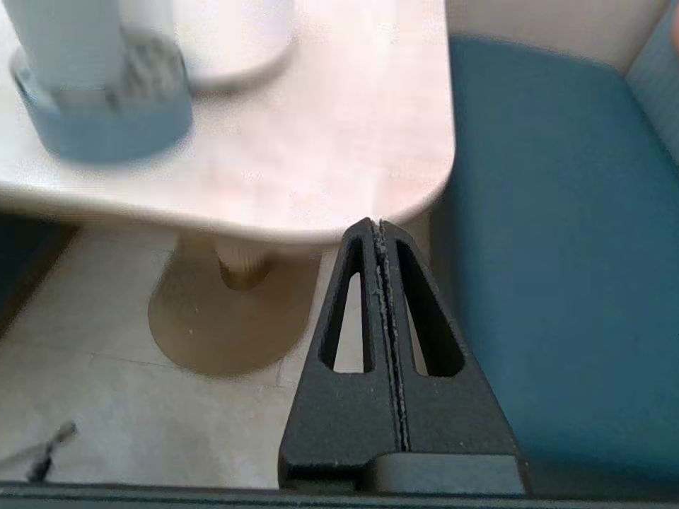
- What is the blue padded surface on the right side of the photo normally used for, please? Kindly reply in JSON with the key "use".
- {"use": "sitting on"}
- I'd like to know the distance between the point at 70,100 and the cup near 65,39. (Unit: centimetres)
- approx 3.9 cm
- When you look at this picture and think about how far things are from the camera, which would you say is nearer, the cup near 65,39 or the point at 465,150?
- The cup near 65,39, it seems.
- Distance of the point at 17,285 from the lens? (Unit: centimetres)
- Approximately 96.7 cm.
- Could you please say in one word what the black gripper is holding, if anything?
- Nothing
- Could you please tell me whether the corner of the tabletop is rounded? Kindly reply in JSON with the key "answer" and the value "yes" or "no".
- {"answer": "yes"}
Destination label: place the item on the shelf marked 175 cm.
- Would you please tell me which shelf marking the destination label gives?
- The label gives the shelf marking as 175 cm.
